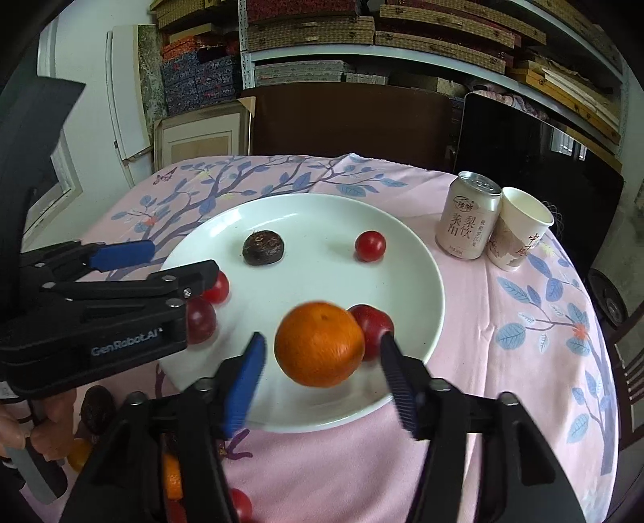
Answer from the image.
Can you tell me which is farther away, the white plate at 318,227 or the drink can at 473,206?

the white plate

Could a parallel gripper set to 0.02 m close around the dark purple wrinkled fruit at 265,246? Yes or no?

no

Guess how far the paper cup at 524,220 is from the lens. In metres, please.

0.188 m

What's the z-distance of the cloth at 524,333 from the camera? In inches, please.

7.0 in

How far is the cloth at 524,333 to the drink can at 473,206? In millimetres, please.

138 mm

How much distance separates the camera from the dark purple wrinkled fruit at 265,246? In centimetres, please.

23.2 cm

